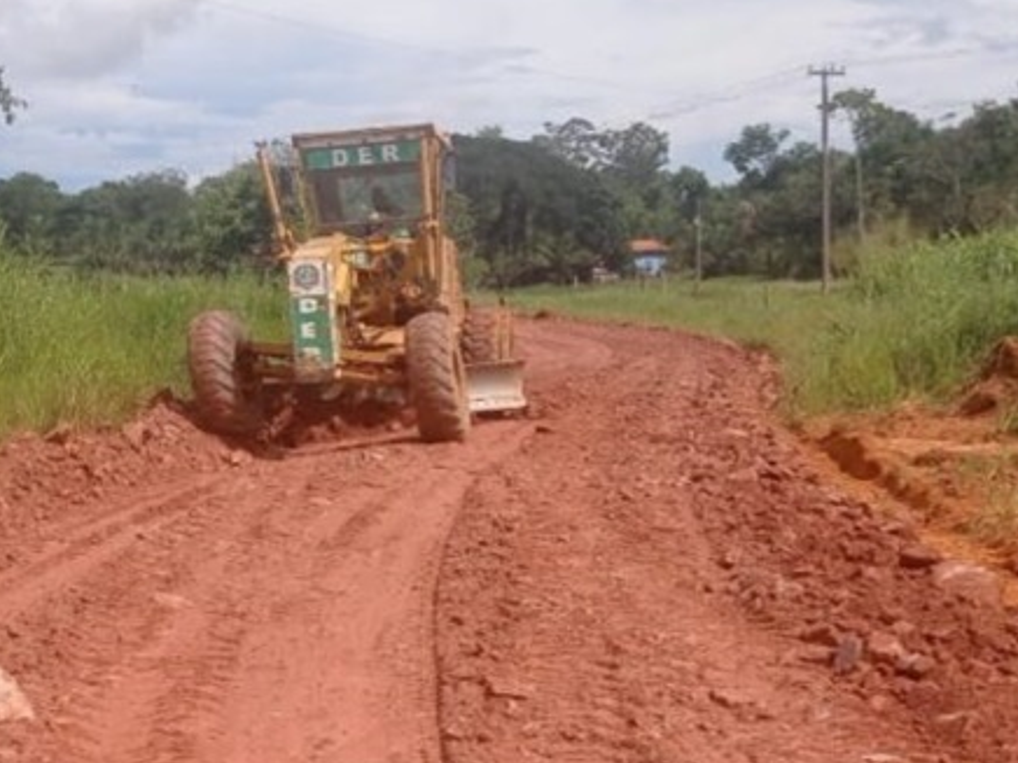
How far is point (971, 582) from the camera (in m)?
7.801
